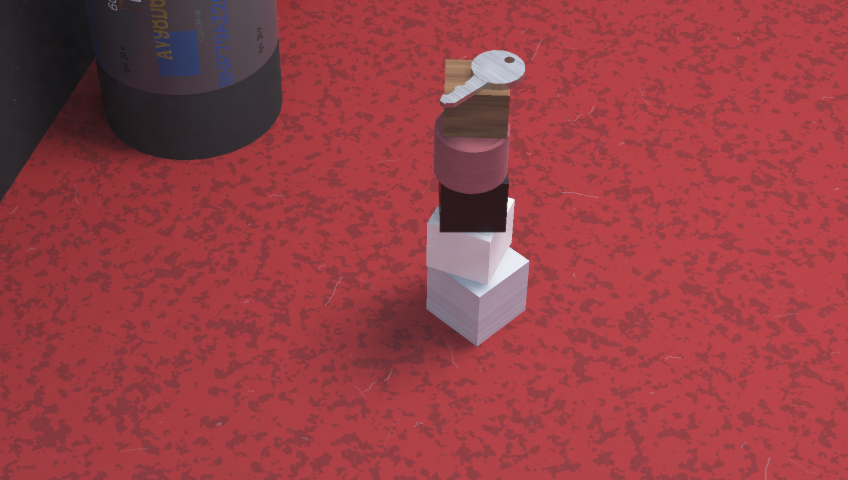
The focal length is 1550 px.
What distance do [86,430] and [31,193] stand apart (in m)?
0.147

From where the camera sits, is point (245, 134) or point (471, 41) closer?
point (245, 134)

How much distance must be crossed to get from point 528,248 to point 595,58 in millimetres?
145

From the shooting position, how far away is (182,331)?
0.660 metres

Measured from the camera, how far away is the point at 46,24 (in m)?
0.730

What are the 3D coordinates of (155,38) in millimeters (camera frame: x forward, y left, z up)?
(688, 119, 89)

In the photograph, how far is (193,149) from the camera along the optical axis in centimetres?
73.4

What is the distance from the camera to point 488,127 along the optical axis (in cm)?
58.4

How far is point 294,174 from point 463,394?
0.154 metres

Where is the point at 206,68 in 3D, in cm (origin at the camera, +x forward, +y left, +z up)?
(70.3, 9.9, 7.8)

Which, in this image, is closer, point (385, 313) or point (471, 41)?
point (385, 313)

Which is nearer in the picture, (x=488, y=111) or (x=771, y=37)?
(x=488, y=111)

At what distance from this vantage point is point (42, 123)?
2.445 ft

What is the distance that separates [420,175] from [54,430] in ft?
0.698

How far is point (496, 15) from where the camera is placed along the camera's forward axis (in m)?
0.824

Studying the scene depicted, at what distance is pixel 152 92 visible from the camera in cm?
71.1

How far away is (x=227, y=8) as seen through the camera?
68.7 centimetres
